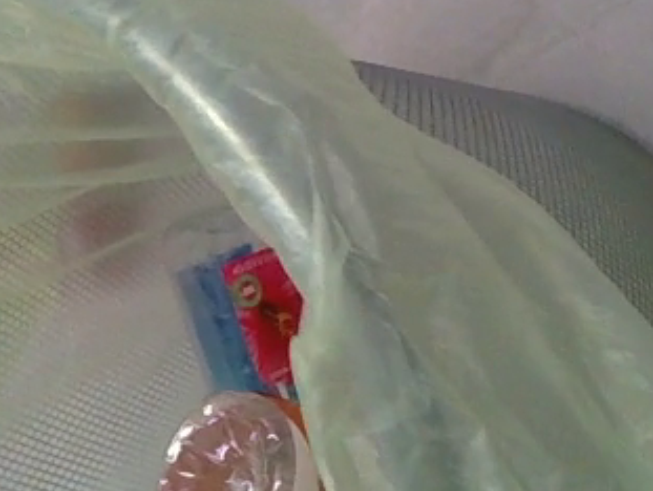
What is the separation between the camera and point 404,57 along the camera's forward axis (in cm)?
42.1

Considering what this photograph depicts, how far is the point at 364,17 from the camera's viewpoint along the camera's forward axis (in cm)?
43.3

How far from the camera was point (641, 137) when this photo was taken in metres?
0.352

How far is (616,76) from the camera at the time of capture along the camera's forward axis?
1.166ft

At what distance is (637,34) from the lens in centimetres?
34.7

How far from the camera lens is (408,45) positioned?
1.373 feet

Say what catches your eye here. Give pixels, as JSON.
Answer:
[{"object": "red-and-blue label", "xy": [244, 290]}]
